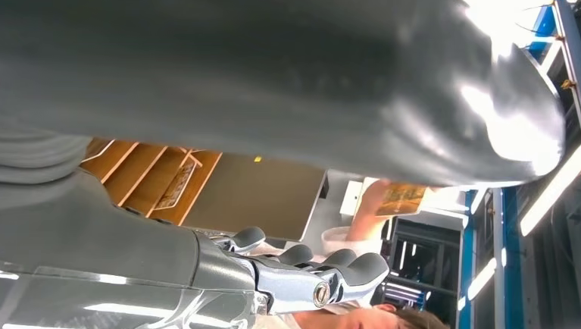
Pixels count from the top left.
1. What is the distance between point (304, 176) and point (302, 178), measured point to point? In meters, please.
0.005 meters
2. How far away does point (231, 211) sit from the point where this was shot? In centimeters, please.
Depth: 48.8 centimeters.
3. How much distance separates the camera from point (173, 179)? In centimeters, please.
It's 33.7 centimeters away.
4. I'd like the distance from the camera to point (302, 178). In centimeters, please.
Roughly 47.7 centimeters.
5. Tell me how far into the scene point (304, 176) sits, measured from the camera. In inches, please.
About 18.9 inches.
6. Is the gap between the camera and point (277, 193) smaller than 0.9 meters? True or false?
true
